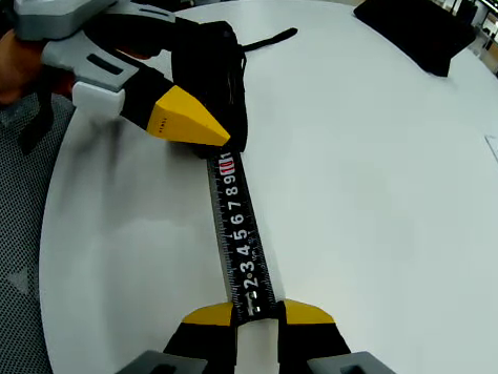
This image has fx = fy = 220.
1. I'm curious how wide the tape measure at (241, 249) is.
I'd estimate 2.3 centimeters.
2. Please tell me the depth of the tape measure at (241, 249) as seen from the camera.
Close to 11.8 centimeters.
